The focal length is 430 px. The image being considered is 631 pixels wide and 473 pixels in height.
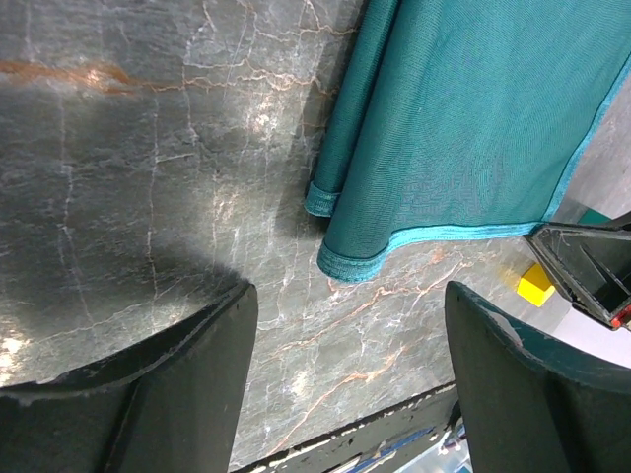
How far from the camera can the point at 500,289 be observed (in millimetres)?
358

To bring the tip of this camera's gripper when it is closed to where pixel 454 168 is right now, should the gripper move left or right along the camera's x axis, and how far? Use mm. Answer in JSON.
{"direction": "right", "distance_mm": 52}

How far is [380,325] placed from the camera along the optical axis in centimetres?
24.0

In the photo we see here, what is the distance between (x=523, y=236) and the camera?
30.9 cm

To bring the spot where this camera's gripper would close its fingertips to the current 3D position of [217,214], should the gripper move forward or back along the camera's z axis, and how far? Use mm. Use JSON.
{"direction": "back", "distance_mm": 22}

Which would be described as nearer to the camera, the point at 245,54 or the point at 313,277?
the point at 245,54

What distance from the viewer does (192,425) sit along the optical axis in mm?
92

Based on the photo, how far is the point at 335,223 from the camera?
140mm

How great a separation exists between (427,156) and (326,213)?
0.058 metres

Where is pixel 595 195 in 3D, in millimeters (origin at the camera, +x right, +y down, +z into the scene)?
(284, -42, 407)

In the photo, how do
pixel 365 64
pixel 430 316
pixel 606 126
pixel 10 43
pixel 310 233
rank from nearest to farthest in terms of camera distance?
1. pixel 10 43
2. pixel 365 64
3. pixel 310 233
4. pixel 430 316
5. pixel 606 126

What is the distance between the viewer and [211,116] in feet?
0.360

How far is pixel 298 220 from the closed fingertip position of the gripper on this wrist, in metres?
0.030

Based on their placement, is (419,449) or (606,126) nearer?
(606,126)

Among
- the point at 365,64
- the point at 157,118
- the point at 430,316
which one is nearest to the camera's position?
the point at 157,118

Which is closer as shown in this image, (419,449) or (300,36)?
(300,36)

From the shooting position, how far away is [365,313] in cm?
22.0

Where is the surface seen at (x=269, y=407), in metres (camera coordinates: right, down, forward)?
(-0.022, 0.083, 0.208)

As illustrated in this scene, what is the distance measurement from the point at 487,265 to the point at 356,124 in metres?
0.217

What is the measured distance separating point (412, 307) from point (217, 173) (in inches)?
6.78

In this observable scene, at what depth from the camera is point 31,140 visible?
0.089 meters

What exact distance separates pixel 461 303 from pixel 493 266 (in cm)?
21.6

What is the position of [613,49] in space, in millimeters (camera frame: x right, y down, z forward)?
(176, -111, 235)

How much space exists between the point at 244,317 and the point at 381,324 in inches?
4.85

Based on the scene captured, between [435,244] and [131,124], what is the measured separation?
0.172 m

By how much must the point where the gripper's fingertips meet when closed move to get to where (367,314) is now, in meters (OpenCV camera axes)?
(0.016, 0.022, 0.073)

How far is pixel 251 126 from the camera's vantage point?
0.118 meters
